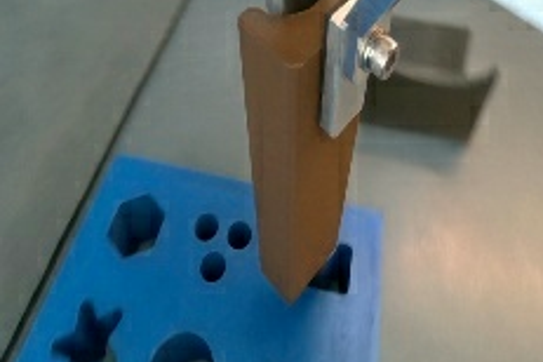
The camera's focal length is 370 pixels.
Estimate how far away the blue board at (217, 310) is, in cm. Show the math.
Actual size ~ 23.5 cm
Opposite edges: (43, 310), (379, 310)
Size in pixels = 379 - 43 = 336 px
Distance = focal length * actual size / size in pixels = 370 * 23.5 / 336 = 25.9 cm
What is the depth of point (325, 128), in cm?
14.9
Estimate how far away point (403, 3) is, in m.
0.510
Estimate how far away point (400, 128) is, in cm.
40.1
